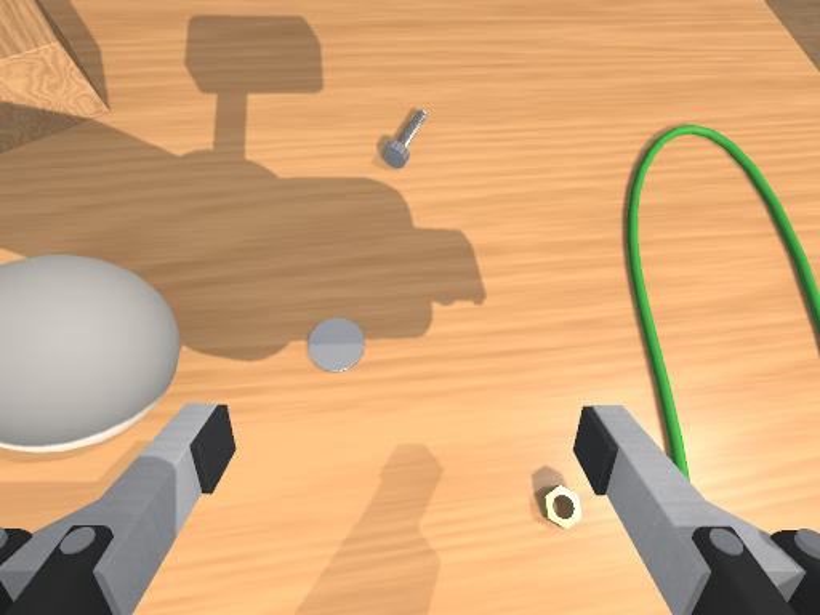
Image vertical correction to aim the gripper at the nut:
down
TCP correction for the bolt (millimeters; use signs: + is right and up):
(-4, 63)
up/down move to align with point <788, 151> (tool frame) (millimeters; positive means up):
61
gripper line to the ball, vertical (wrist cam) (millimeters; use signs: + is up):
15
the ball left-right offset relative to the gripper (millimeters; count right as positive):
-94
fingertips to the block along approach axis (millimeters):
145
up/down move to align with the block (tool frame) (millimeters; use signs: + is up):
97
